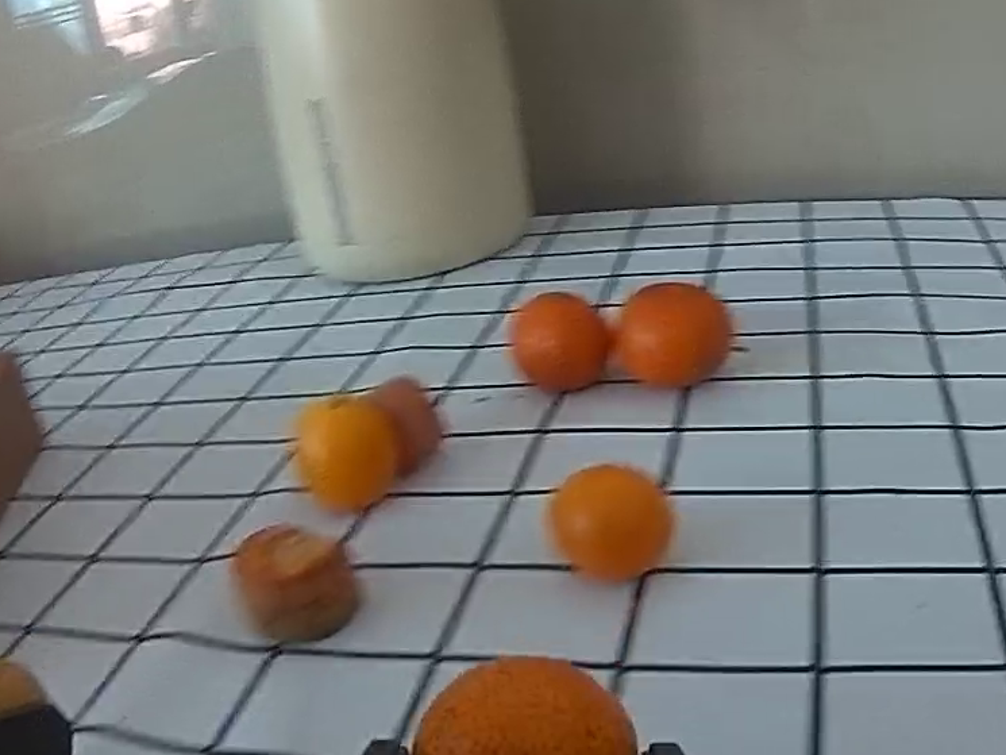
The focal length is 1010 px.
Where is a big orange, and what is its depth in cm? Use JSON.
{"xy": [673, 326], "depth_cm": 35.1}
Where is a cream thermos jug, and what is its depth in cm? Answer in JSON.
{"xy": [381, 39], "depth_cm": 46.2}
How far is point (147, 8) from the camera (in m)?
0.613
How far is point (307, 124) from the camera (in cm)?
48.7
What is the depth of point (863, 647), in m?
0.235
